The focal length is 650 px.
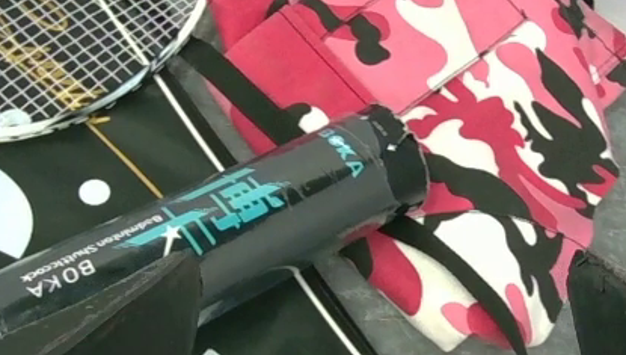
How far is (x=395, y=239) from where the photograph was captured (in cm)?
38.8

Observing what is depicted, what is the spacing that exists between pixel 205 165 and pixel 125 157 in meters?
0.046

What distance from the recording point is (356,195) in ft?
1.140

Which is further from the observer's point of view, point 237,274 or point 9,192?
point 9,192

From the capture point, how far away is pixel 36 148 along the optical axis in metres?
0.391

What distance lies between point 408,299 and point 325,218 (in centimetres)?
7.8

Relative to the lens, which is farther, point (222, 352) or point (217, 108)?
point (217, 108)

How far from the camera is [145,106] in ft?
1.369

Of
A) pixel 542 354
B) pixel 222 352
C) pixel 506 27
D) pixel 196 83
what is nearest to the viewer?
pixel 222 352

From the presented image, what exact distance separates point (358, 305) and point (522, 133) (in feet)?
0.546

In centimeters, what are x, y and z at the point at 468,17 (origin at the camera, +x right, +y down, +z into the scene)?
(11.4, -11.7, 46.8)

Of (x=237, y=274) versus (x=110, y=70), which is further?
(x=110, y=70)

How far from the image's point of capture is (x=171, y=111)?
16.51 inches

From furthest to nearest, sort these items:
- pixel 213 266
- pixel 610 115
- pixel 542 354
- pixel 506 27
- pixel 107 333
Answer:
pixel 610 115 > pixel 506 27 > pixel 542 354 > pixel 213 266 > pixel 107 333

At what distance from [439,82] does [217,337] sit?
0.711ft

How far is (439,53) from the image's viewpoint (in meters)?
0.444

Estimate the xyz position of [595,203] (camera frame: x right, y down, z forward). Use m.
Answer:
(0.199, 0.018, 0.439)

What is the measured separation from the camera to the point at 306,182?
1.111 feet

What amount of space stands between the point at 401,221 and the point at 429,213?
18mm

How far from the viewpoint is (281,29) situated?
1.418 feet

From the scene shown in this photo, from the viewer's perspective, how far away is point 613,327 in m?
0.115

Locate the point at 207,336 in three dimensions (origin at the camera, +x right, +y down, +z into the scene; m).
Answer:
(-0.056, 0.086, 0.361)
